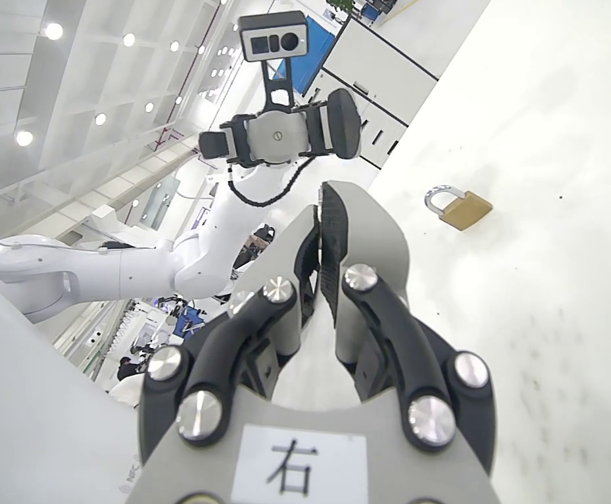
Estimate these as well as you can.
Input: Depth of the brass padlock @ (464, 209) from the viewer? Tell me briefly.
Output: About 12.7 inches.
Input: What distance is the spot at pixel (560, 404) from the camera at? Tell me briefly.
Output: Approximately 7.8 inches.
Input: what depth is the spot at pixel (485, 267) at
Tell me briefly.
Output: Close to 11.7 inches.
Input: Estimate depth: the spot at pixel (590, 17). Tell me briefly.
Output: Depth: 10.8 inches.
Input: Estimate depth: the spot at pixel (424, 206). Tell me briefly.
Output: About 17.2 inches.
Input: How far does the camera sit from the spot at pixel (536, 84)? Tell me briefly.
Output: About 12.6 inches from the camera.
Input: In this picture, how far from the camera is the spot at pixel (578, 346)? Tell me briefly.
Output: Approximately 7.9 inches.
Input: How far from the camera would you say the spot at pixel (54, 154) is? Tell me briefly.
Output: The spot at pixel (54, 154) sits about 146.1 inches away.
